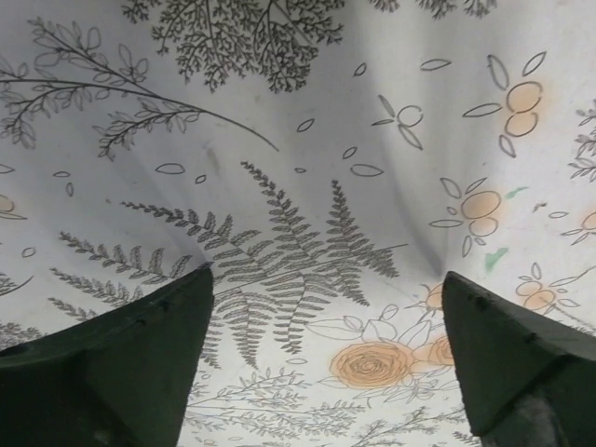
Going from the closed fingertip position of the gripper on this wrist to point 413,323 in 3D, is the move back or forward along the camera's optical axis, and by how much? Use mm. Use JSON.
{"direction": "forward", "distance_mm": 19}

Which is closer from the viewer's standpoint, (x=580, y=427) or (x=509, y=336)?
(x=580, y=427)

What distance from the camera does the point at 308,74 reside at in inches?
4.15

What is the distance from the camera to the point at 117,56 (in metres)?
0.105

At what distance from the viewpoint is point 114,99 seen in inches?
4.43

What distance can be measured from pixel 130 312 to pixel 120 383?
0.019 meters

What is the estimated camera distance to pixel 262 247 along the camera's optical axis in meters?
0.144

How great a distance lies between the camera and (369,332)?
173 millimetres

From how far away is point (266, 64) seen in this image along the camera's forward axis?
0.343ft

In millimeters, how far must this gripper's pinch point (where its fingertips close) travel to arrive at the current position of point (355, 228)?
24

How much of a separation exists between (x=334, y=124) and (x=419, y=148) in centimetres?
2.6

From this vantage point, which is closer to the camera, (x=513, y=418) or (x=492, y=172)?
(x=513, y=418)

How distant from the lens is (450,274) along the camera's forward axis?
139mm

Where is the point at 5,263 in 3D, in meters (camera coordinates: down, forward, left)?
(0.014, 0.153, 0.106)

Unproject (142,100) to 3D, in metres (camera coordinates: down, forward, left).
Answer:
(-0.034, 0.112, 0.042)

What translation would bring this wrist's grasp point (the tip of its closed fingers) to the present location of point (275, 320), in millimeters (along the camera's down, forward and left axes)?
(21, 20, 19)

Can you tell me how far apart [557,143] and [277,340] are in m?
0.131

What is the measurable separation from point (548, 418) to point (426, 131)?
7.7 cm

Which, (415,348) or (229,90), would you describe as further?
(415,348)

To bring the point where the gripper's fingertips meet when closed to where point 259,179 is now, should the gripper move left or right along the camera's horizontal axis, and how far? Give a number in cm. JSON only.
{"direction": "left", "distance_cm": 2.2}

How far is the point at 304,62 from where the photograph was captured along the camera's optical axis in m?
0.104

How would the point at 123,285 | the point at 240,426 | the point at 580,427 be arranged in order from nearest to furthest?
the point at 580,427 < the point at 123,285 < the point at 240,426

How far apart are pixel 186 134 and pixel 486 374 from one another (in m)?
0.106

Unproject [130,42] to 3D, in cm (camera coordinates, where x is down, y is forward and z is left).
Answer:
(-4.5, 10.3, 4.1)

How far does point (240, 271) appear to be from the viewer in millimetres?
152

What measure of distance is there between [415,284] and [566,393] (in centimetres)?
8.7

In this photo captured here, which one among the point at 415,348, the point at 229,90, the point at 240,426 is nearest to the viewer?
the point at 229,90
